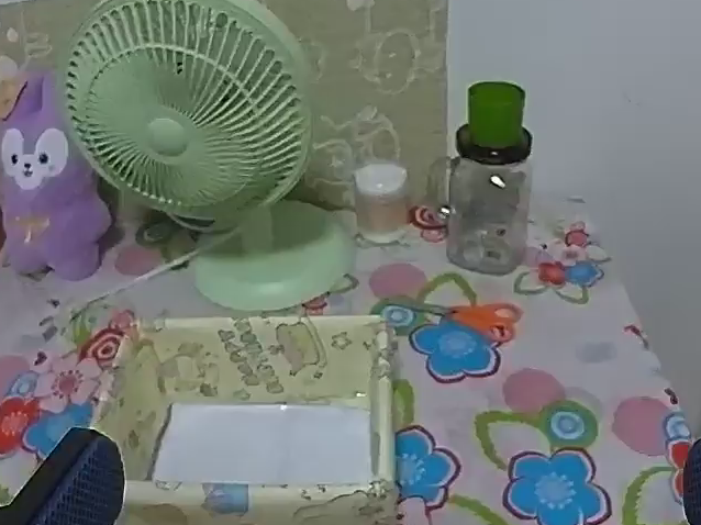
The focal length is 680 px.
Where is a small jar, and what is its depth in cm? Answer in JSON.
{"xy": [379, 182], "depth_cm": 69.9}
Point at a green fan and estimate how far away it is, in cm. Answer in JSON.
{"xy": [184, 78], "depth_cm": 45.5}
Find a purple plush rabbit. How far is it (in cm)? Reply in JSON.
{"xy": [55, 218], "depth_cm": 64.8}
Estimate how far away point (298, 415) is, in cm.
52.3
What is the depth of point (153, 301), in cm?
65.4
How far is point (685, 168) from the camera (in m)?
0.802
